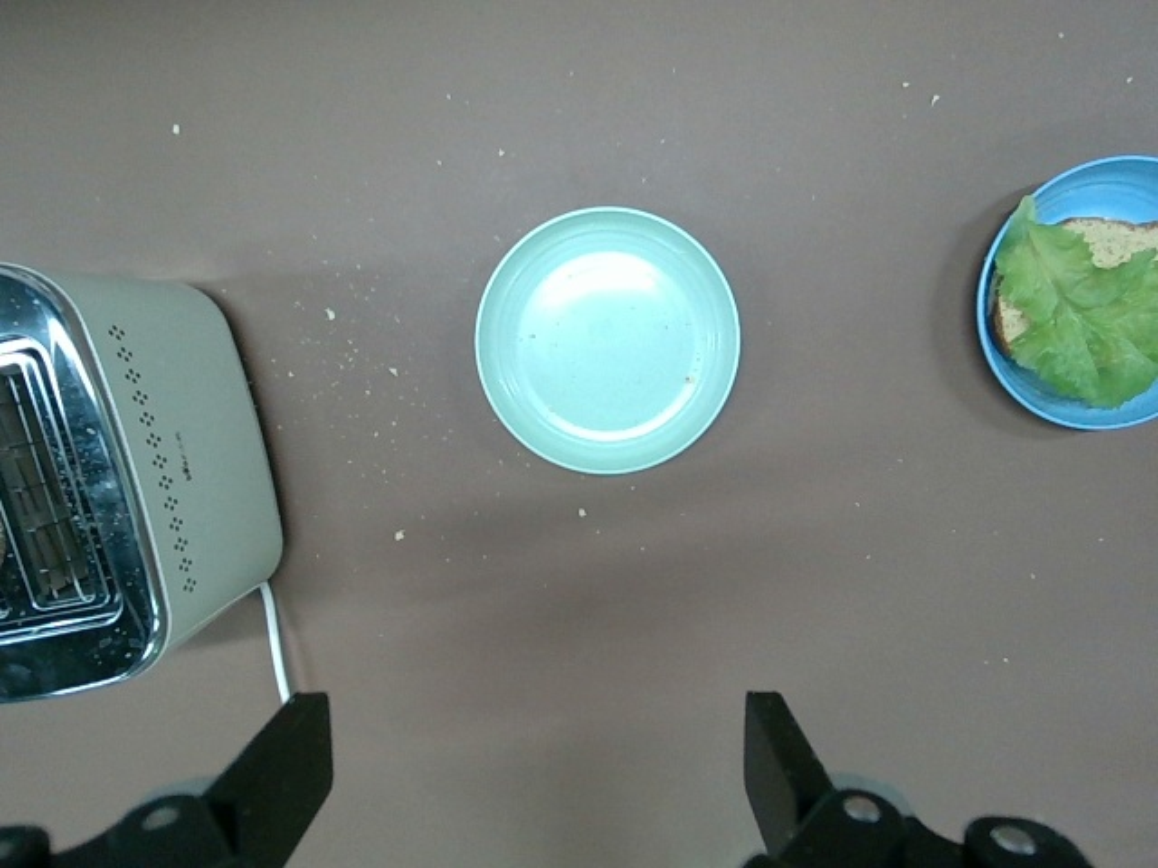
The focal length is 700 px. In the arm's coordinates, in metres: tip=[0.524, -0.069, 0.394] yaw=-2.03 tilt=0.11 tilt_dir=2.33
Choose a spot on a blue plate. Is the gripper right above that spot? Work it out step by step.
Blue plate: at (608, 324)
Going straight down, the gripper lands at: (590, 426)
Error right in the picture ≈ 0.016 m
Error up in the picture ≈ 0.079 m
Picture right, in the arm's axes = (cos(yaw), sin(yaw)) = (cos(-2.03), sin(-2.03)) = (-0.443, -0.896)
Picture up, in the arm's axes = (-sin(yaw), cos(yaw)) = (0.896, -0.443)
Move = error right · picture right + error up · picture up = 0.016 · (-0.443, -0.896) + 0.079 · (0.896, -0.443) = (0.064, -0.049) m
Goal = tip + move = (0.524, -0.069) + (0.064, -0.049) = (0.588, -0.118) m
Length of the move = √(0.064² + (-0.049)²) = 0.081 m
Lined up (within 0.02 m)? 0.081 ≥ 0.02, so no
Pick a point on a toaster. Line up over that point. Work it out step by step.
Toaster: at (138, 505)
Going straight down, the gripper lands at: (590, 426)
Error right in the picture ≈ -0.253 m
Error up in the picture ≈ -0.014 m
Picture right, in the arm's axes = (cos(yaw), sin(yaw)) = (cos(-2.03), sin(-2.03)) = (-0.443, -0.896)
Picture up, in the arm's axes = (-sin(yaw), cos(yaw)) = (0.896, -0.443)
Move = error right · picture right + error up · picture up = -0.253 · (-0.443, -0.896) + (-0.014) · (0.896, -0.443) = (0.100, 0.233) m
Goal = tip + move = (0.524, -0.069) + (0.100, 0.233) = (0.624, 0.164) m
Length of the move = √(0.100² + 0.233²) = 0.254 m
Lined up to begin with (within 0.02 m)? 0.254 ≥ 0.02, so no
